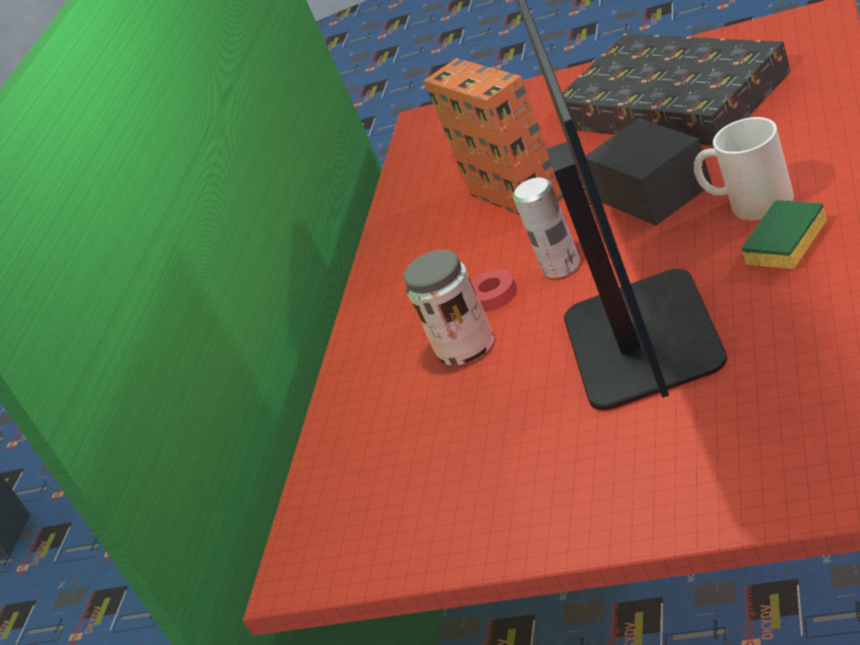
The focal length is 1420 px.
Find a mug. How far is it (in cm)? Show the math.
Position in the image: (749, 167)
Edges: (728, 124), (753, 220)
Size in pixels = √((753 − 728)² + (220 − 124)²) = 99 px
True size ≈ 12.9 cm
Distance from the camera = focal length × true size ÷ size in pixels = 1420 × 12.9 ÷ 99 = 185.0 cm
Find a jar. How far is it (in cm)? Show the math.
Position in the image: (448, 307)
Edges: (424, 254), (472, 361)
Size in pixels = √((472 − 424)² + (361 − 254)²) = 117 px
True size ≈ 15.0 cm
Distance from the camera = focal length × true size ÷ size in pixels = 1420 × 15.0 ÷ 117 = 182.1 cm
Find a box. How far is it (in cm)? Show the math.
Position in the image: (675, 83)
Edges: (570, 84), (769, 94)
Size in pixels = √((769 − 570)² + (94 − 84)²) = 199 px
True size ≈ 31.1 cm
Distance from the camera = focal length × true size ÷ size in pixels = 1420 × 31.1 ÷ 199 = 221.9 cm
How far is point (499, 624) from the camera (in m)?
2.363
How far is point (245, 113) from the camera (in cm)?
207.3
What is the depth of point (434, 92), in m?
2.053
